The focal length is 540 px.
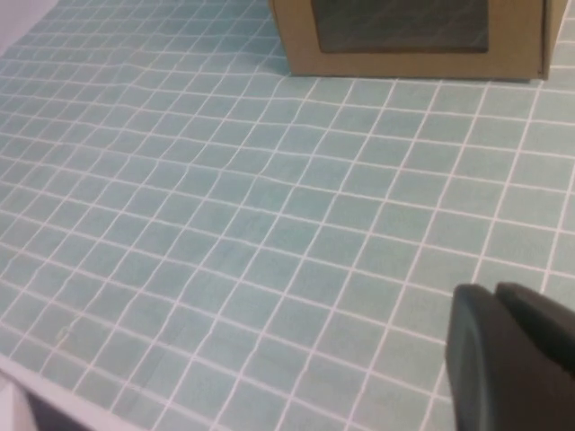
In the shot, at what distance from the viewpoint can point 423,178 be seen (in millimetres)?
367

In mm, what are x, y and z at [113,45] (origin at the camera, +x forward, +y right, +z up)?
(627, -191, 203)

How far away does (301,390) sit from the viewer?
29.5 cm

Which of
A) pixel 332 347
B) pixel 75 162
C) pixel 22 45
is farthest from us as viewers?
pixel 22 45

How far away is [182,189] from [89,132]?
0.501ft

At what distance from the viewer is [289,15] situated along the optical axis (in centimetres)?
43.9

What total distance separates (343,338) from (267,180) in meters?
0.150

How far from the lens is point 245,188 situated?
1.351ft

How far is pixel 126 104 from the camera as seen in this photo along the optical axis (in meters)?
0.538

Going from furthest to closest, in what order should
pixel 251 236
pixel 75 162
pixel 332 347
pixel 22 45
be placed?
pixel 22 45, pixel 75 162, pixel 251 236, pixel 332 347

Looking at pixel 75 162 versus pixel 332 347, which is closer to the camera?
pixel 332 347

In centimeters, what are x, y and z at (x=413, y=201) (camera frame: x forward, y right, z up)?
(35.7, 8.8, 1.3)

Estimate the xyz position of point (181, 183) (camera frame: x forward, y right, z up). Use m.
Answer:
(0.437, -0.080, 0.031)

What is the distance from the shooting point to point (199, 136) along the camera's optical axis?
0.471m

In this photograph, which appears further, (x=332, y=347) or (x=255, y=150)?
(x=255, y=150)

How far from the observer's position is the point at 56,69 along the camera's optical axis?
0.630 m

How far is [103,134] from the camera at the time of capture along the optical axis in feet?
1.687

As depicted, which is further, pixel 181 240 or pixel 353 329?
pixel 181 240

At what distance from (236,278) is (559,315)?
27.7 cm

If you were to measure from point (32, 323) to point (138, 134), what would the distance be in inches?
7.67

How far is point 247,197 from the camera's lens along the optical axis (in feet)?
1.325

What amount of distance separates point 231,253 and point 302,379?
10.9 centimetres

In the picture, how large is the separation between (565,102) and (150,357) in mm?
323
